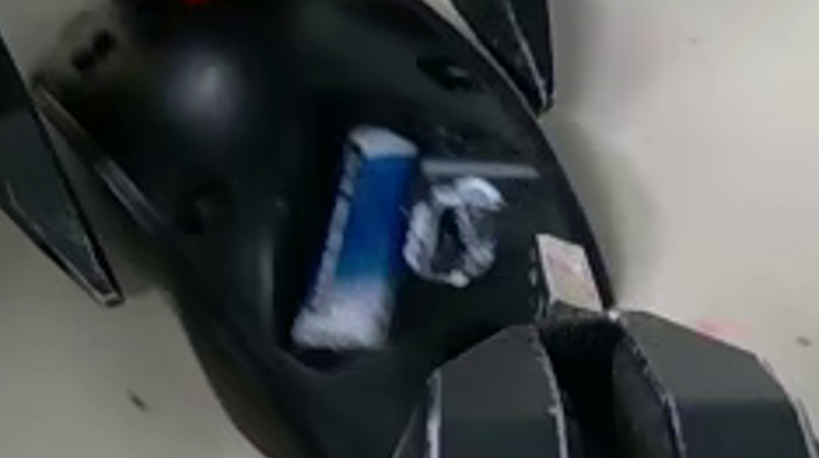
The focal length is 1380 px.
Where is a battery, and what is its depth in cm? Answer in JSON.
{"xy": [358, 239], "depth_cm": 18.5}
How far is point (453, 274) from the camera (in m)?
0.184
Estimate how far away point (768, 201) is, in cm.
20.0
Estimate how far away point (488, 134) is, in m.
0.195
